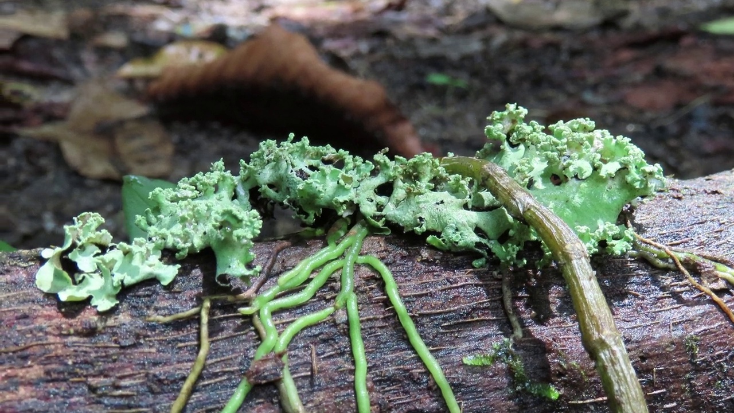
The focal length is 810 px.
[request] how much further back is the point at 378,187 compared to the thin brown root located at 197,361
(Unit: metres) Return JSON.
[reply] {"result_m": 0.025}
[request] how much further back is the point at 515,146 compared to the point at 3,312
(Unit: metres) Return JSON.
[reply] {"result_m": 0.030}
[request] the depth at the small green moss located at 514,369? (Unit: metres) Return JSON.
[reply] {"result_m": 0.148}
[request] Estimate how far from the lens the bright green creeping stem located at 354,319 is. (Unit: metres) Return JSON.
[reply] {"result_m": 0.148}
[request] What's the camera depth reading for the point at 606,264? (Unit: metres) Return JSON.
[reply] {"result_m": 0.159}
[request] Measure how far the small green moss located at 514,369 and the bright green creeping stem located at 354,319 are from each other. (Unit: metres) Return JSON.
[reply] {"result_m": 0.031}
